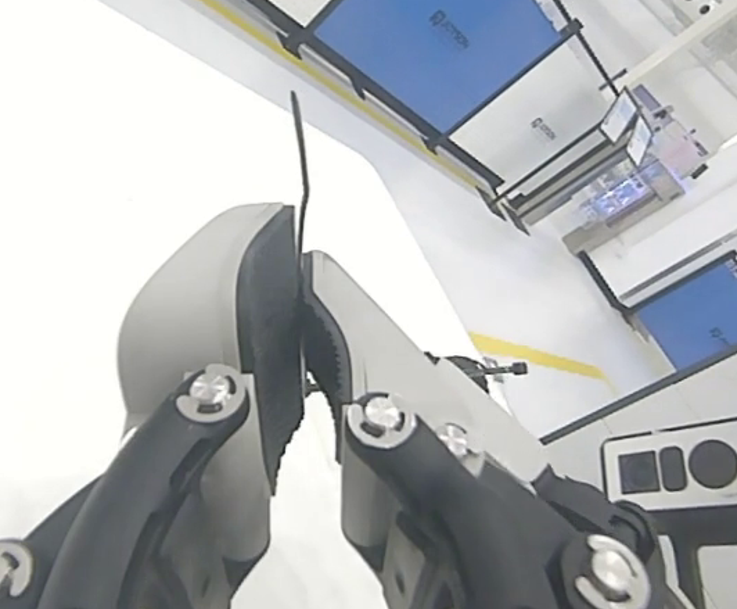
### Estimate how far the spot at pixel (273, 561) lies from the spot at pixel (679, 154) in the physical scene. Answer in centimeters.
408.3 centimeters

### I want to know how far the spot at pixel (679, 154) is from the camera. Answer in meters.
3.811 meters

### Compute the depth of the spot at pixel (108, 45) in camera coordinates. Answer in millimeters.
435 millimeters

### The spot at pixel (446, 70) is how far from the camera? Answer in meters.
2.856 meters

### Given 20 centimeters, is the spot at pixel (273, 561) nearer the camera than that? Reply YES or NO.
NO

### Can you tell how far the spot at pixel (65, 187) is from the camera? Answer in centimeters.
32.8 centimeters

